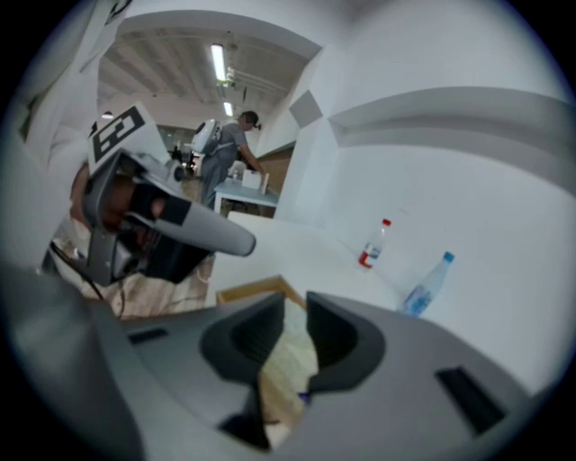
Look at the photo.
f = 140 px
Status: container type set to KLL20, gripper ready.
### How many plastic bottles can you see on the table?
Two bottles

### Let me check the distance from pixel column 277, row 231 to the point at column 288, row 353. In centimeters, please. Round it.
distance from pixel column 277, row 231 to the point at column 288, row 353 is roughly 53 cm

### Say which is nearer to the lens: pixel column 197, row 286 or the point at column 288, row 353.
Of the point at column 288, row 353 and pixel column 197, row 286, the one nearer the lens is the point at column 288, row 353.

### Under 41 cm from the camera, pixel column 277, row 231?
no

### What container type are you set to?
KLL20

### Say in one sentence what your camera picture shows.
It shows a wide-angle view over gripper fingers of a white table with bottles and an open box, another gripper device on the left, and a person working in the background.

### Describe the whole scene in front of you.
I'm looking past my dark gripper fingers at a white table against a white wall, with plastic bottles on it and an open box holding something pale between my fingers. To the left is another gripper device with a black-and-white marker on it, apparently held by a hand. In the background, a person in grey clothes leans over another table in a room with bright ceiling lights.

